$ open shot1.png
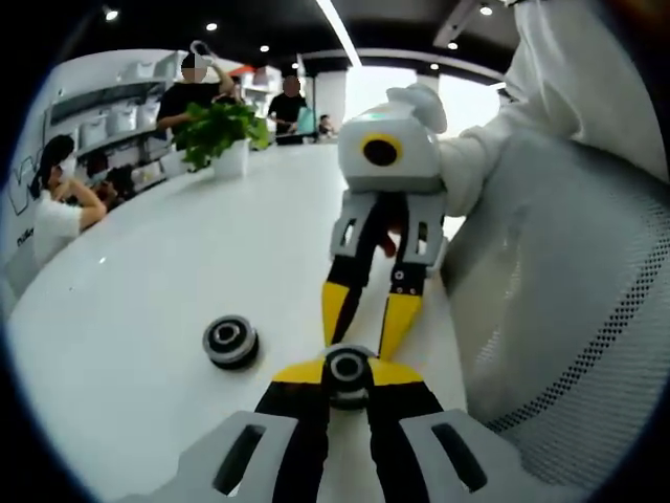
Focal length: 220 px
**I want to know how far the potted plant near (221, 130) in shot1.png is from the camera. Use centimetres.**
54 cm

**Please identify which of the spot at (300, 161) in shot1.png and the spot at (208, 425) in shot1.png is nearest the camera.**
the spot at (208, 425) in shot1.png

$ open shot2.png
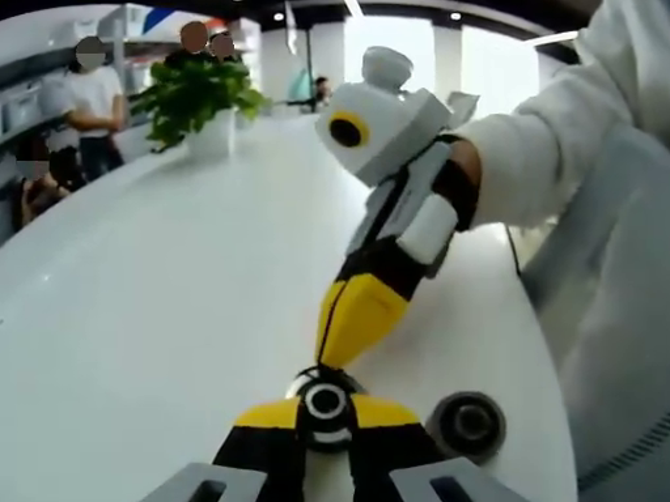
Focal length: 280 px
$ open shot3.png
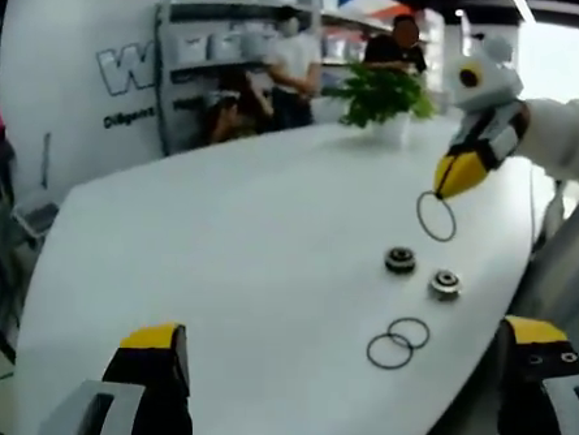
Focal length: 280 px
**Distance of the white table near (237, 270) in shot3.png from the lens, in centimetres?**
38 cm

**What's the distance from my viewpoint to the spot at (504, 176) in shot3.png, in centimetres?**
58 cm

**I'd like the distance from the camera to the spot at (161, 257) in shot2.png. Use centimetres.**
26 cm

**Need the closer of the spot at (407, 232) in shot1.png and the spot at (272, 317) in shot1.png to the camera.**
the spot at (407, 232) in shot1.png

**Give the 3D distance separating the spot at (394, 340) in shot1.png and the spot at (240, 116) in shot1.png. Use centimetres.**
75 cm

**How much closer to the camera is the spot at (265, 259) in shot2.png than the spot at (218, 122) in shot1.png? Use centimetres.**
28 cm

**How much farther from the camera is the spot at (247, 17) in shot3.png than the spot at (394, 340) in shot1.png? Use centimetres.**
203 cm

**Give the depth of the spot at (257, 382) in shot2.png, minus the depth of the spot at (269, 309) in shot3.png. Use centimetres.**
-16 cm

